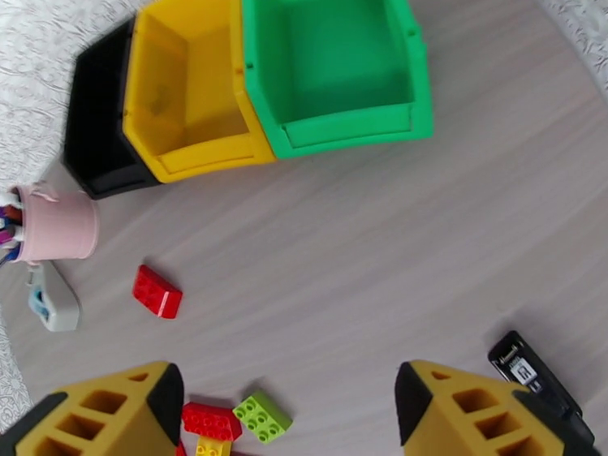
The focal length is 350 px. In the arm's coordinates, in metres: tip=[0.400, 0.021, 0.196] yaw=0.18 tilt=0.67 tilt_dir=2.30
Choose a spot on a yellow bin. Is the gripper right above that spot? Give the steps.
Yellow bin: at (191, 124)
Going straight down, the gripper lands at: (387, 292)
Gap right in the picture ≈ -0.181 m
Gap up in the picture ≈ 0.157 m
Picture right, in the arm's axes = (cos(yaw), sin(yaw)) = (cos(0.18), sin(0.18)) = (0.984, 0.179)
Picture up, in the arm's axes = (-sin(yaw), cos(yaw)) = (-0.179, 0.984)
Move = gap right × picture right + gap up × picture up = -0.181 × (0.984, 0.179) + 0.157 × (-0.179, 0.984) = (-0.206, 0.122) m
New position = tip + move = (0.400, 0.021) + (-0.206, 0.122) = (0.194, 0.143) m
Length of the move = √((-0.206)² + 0.122²) = 0.239 m
Lined up (within 0.02 m)? 0.239 ≥ 0.02, so no
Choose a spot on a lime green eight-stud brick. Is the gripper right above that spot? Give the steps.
Lime green eight-stud brick: at (264, 419)
Going straight down, the gripper lands at: (387, 292)
Gap right in the picture ≈ -0.101 m
Gap up in the picture ≈ -0.123 m
Picture right, in the arm's axes = (cos(yaw), sin(yaw)) = (cos(0.18), sin(0.18)) = (0.984, 0.179)
Picture up, in the arm's axes = (-sin(yaw), cos(yaw)) = (-0.179, 0.984)
Move = gap right × picture right + gap up × picture up = -0.101 × (0.984, 0.179) + (-0.123) × (-0.179, 0.984) = (-0.077, -0.139) m
New position = tip + move = (0.400, 0.021) + (-0.077, -0.139) = (0.323, -0.118) m
Length of the move = √((-0.077)² + (-0.139)²) = 0.159 m
Lined up (within 0.02 m)? 0.159 ≥ 0.02, so no
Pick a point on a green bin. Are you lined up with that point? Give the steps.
Green bin: at (336, 69)
Going straight down, the gripper lands at: (387, 292)
Gap right in the picture ≈ -0.033 m
Gap up in the picture ≈ 0.187 m
Picture right, in the arm's axes = (cos(yaw), sin(yaw)) = (cos(0.18), sin(0.18)) = (0.984, 0.179)
Picture up, in the arm's axes = (-sin(yaw), cos(yaw)) = (-0.179, 0.984)
Move = gap right × picture right + gap up × picture up = -0.033 × (0.984, 0.179) + 0.187 × (-0.179, 0.984) = (-0.066, 0.178) m
New position = tip + move = (0.400, 0.021) + (-0.066, 0.178) = (0.334, 0.199) m
Length of the move = √((-0.066)² + 0.178²) = 0.190 m
Lined up (within 0.02 m)? 0.190 ≥ 0.02, so no
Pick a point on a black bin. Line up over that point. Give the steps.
Black bin: at (99, 157)
Going straight down, the gripper lands at: (387, 292)
Gap right in the picture ≈ -0.290 m
Gap up in the picture ≈ 0.132 m
Picture right, in the arm's axes = (cos(yaw), sin(yaw)) = (cos(0.18), sin(0.18)) = (0.984, 0.179)
Picture up, in the arm's axes = (-sin(yaw), cos(yaw)) = (-0.179, 0.984)
Move = gap right × picture right + gap up × picture up = -0.290 × (0.984, 0.179) + 0.132 × (-0.179, 0.984) = (-0.309, 0.078) m
New position = tip + move = (0.400, 0.021) + (-0.309, 0.078) = (0.091, 0.099) m
Length of the move = √((-0.309)² + 0.078²) = 0.319 m
Lined up already (within 0.02 m)? 0.319 ≥ 0.02, so no
